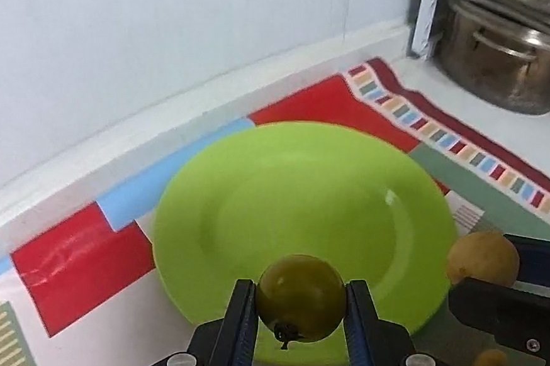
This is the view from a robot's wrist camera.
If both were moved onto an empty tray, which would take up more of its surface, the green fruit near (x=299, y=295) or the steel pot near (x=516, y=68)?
the steel pot
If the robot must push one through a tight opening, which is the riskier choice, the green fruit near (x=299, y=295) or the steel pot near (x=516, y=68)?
the steel pot
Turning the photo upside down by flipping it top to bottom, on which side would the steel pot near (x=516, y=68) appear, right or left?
right
